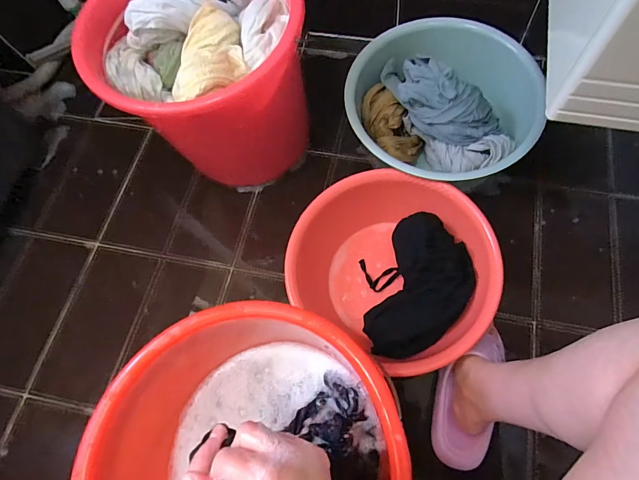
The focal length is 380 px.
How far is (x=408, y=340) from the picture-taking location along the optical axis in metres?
0.640

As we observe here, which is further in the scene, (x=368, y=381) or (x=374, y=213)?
(x=374, y=213)

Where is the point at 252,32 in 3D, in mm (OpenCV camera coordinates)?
(-105, -338, 638)

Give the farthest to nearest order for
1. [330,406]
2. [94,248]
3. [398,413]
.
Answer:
[94,248] > [330,406] > [398,413]

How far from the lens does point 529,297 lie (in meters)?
0.717

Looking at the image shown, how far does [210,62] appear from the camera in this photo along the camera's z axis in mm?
593

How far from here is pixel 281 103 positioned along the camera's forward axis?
0.691m

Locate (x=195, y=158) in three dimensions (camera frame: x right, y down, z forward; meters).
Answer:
(-0.232, -0.156, 0.762)

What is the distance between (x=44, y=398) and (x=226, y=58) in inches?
27.56

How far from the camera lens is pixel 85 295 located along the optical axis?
2.732ft

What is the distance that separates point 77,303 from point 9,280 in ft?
0.629

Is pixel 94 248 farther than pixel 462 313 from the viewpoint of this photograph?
Yes

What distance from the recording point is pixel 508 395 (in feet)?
1.492

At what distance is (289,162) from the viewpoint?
2.751 ft

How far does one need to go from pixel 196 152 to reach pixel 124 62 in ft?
0.572

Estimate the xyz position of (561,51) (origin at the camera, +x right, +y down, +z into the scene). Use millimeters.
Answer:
(296, -230, 432)

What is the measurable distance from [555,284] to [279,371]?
0.578m

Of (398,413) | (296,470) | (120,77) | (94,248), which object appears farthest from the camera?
(94,248)

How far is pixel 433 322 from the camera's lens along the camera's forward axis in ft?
2.141

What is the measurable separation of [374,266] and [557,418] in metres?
0.448

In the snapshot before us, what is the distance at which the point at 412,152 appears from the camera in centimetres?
79.0

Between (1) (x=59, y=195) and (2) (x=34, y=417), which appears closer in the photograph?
(2) (x=34, y=417)

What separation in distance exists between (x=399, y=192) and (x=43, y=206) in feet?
2.632
